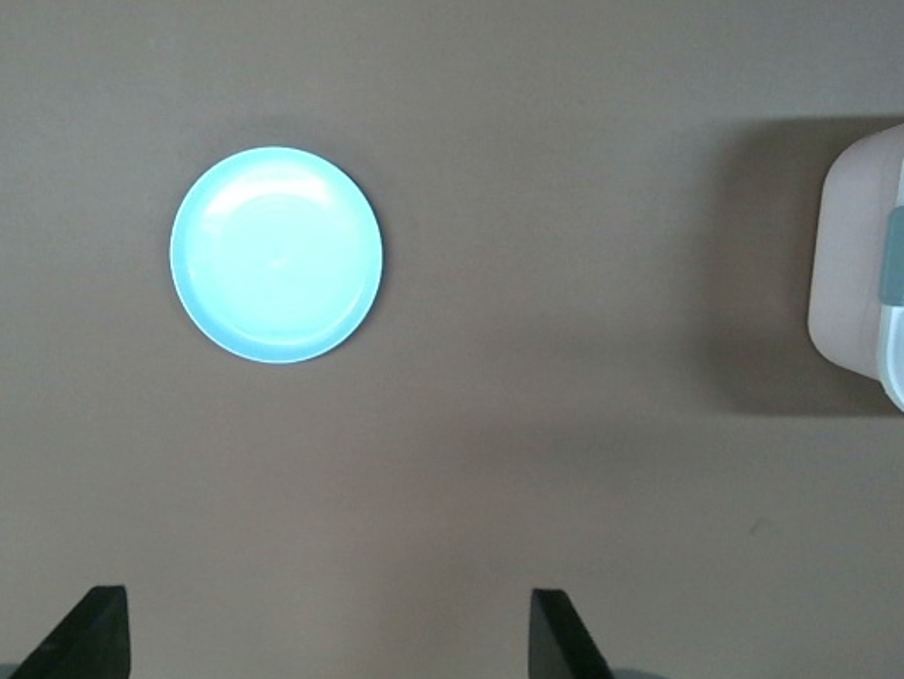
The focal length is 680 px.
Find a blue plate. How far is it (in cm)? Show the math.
Position in the image: (273, 240)
Endpoints: (276, 148), (276, 363)
Apparent size = 363 - 148 = 215 px
Actual size ≈ 18.7 cm
Distance = focal length · actual size / apparent size = 680 · 18.7 / 215 = 59.1 cm
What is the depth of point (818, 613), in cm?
65.5
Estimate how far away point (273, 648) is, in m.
0.69
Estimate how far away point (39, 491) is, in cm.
66.3
